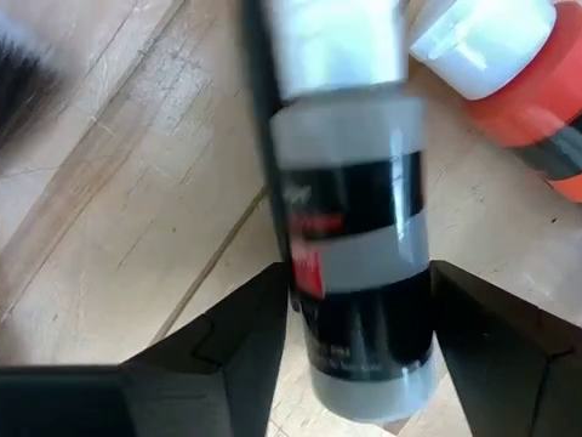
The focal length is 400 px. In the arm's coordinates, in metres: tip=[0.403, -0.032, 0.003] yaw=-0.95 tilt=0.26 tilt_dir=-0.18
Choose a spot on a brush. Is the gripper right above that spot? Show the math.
Brush: at (0, 77)
Spot straight below the gripper: (367, 282)
Error right in the picture ≈ -0.081 m
Error up in the picture ≈ 0.050 m
Picture right, in the arm's axes = (cos(yaw), sin(yaw)) = (cos(-0.95), sin(-0.95)) = (0.582, -0.813)
Picture up, in the arm's axes = (-sin(yaw), cos(yaw)) = (0.813, 0.582)
Move = error right × picture right + error up × picture up = -0.081 × (0.582, -0.813) + 0.050 × (0.813, 0.582) = (-0.006, 0.095) m
Target = tip + move = (0.403, -0.032) + (-0.006, 0.095) = (0.397, 0.063) m
Length of the move = √((-0.006)² + 0.095²) = 0.095 m
Lined up (within 0.02 m)? 0.095 ≥ 0.02, so no
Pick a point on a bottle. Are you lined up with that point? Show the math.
Bottle: at (348, 123)
Spot straight below the gripper: (367, 282)
Error right in the picture ≈ -0.011 m
Error up in the picture ≈ 0.041 m
Picture right, in the arm's axes = (cos(yaw), sin(yaw)) = (cos(-0.95), sin(-0.95)) = (0.582, -0.813)
Picture up, in the arm's axes = (-sin(yaw), cos(yaw)) = (0.813, 0.582)
Move = error right × picture right + error up × picture up = -0.011 × (0.582, -0.813) + 0.041 × (0.813, 0.582) = (0.027, 0.033) m
Target = tip + move = (0.403, -0.032) + (0.027, 0.033) = (0.430, 0.001) m
Length of the move = √(0.027² + 0.033²) = 0.043 m
Lined up (within 0.02 m)? 0.043 ≥ 0.02, so no
